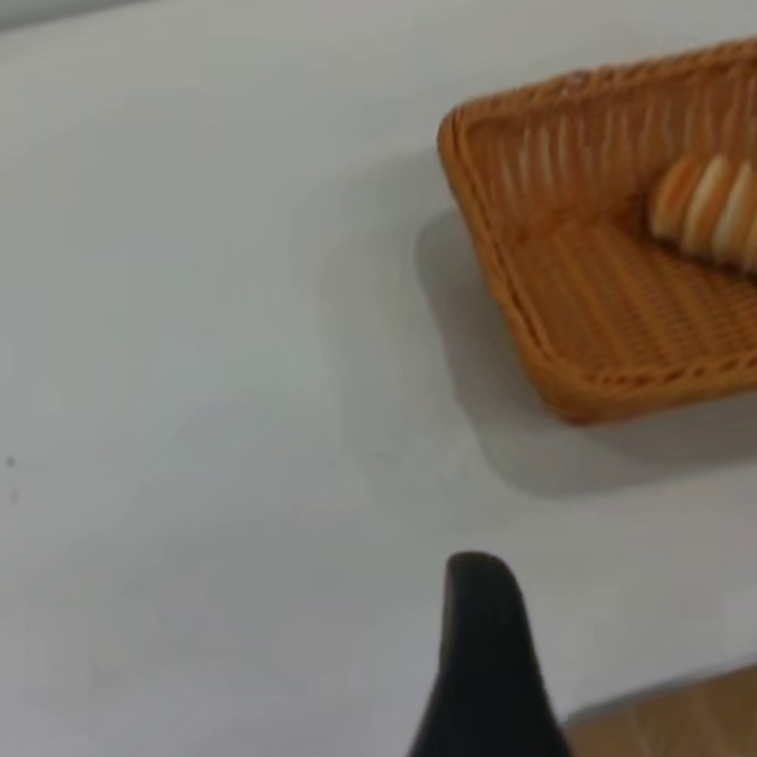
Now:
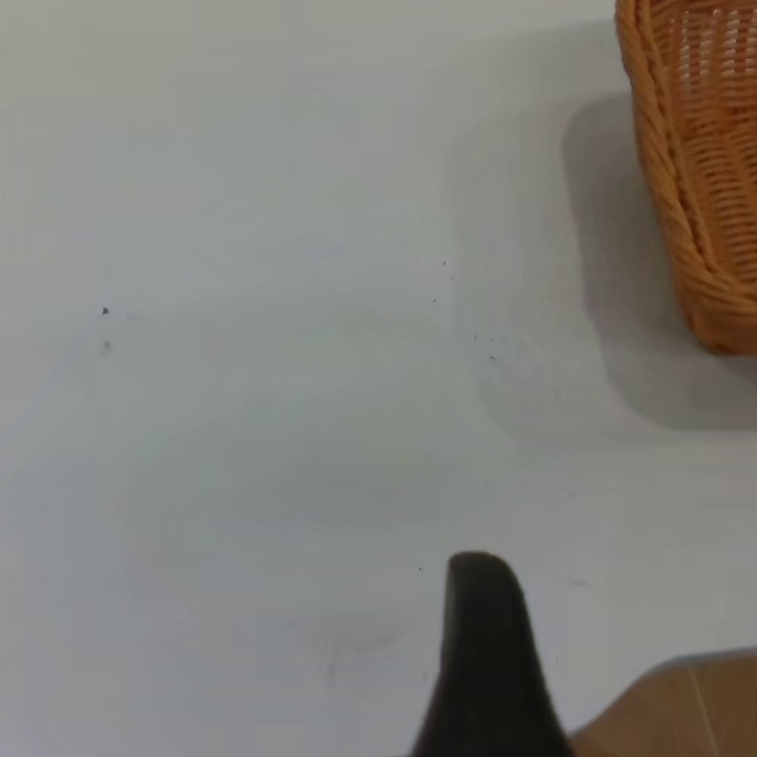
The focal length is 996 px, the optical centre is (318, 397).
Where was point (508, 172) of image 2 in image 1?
[371, 288]
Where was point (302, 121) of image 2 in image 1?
[180, 265]
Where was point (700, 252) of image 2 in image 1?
[538, 344]
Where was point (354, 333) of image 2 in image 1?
[252, 452]
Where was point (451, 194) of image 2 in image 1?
[323, 314]
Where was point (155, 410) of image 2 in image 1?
[73, 551]
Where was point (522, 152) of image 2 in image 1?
[381, 269]
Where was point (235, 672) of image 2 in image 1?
out of view
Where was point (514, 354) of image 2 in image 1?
[400, 451]
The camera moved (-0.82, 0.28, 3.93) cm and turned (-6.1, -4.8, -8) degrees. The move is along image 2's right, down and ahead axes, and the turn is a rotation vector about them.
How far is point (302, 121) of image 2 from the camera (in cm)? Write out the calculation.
Match in image 1: (180, 265)
Lens distortion: small
Corrected for the turn = (180, 265) rotated by (6.1, 4.8, 8) degrees = (289, 144)
Parallax in y = 144 - 121 = 23 px
Pixels from centre = 144 - 397 = -253 px
Depth = (focal length * move down - pixels from centre * move ahead) / parallax = (996 * 0.28 - (-253) * 3.93) / 23 = (278.88 - (-994.29)) / 23 = 1273.17 / 23 = 55.4 cm
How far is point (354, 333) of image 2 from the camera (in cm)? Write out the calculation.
Match in image 1: (252, 452)
Lens distortion: small
Corrected for the turn = (252, 452) rotated by (6.1, 4.8, 8) degrees = (336, 342)
Parallax in x = 336 - 354 = -18 px
Pixels from centre = 336 - 318 = 18 px
Depth = (focal length * move right - pixels from centre * move ahead) / parallax = (996 * (-0.82) - 18 * 3.93) / (-18) = (-816.72 - 70.74) / (-18) = -887.46 / (-18) = 49.3 cm
